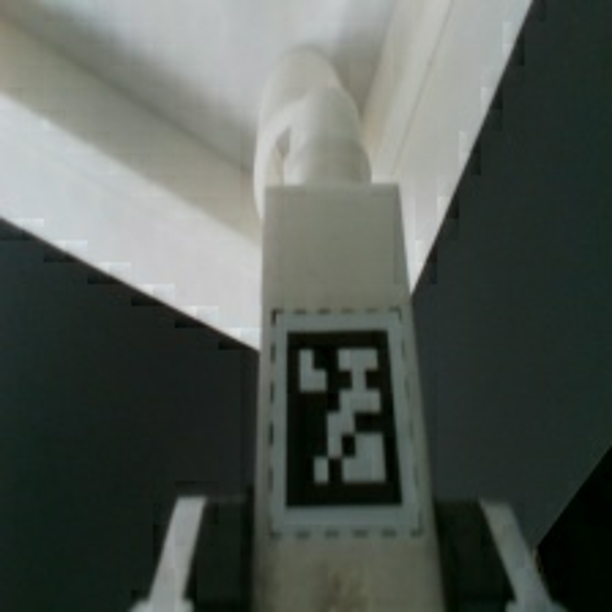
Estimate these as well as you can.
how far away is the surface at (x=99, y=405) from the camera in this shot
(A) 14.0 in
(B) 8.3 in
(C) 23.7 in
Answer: (B)
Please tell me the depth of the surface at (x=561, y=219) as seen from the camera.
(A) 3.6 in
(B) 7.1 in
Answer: (B)
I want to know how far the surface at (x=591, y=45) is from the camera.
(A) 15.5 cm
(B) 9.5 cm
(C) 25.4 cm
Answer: (A)
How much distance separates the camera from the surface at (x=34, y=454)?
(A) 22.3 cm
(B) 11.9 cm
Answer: (A)
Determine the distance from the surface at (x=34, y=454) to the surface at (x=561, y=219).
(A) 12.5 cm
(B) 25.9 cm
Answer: (B)
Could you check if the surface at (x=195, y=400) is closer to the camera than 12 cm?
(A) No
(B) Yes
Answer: (A)
